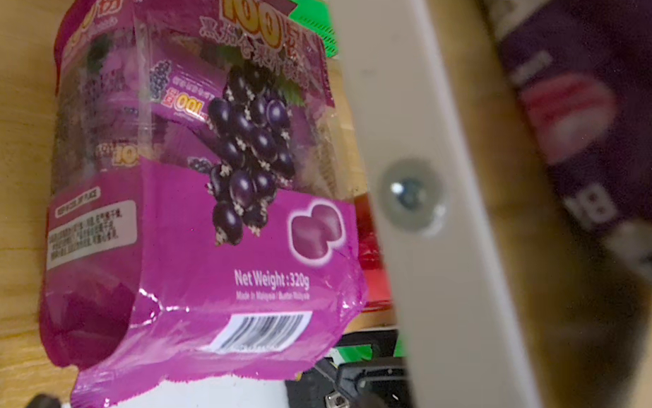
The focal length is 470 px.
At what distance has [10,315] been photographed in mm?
158

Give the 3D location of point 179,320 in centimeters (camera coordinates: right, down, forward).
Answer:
(-4.5, 3.3, 14.1)

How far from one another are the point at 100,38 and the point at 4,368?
0.391ft

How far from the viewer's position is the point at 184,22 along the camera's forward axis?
170 mm

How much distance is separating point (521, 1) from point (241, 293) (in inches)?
4.80

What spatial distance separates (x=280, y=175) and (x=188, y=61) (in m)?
0.058

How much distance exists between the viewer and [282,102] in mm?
213

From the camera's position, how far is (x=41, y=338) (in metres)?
0.163

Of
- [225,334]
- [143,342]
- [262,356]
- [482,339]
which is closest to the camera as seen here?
[482,339]

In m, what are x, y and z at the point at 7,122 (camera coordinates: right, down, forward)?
(-0.131, -0.031, 0.169)

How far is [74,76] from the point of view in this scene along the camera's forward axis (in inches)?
6.61

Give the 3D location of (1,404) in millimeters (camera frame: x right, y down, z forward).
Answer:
(-114, 67, 151)

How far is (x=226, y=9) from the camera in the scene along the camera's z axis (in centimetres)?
19.3

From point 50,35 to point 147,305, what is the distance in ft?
0.456

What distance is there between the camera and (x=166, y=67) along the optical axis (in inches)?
6.27

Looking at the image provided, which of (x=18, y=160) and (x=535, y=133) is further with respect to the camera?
(x=18, y=160)

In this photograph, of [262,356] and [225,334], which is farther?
[262,356]

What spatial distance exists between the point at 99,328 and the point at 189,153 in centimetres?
6.1

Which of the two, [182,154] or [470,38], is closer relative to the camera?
[470,38]

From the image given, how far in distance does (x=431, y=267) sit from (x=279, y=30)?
0.192 meters

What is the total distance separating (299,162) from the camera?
21.1 cm

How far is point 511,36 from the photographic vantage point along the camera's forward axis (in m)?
0.070

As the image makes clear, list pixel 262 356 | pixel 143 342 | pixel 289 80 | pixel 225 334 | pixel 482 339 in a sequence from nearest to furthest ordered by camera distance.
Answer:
pixel 482 339
pixel 143 342
pixel 225 334
pixel 262 356
pixel 289 80
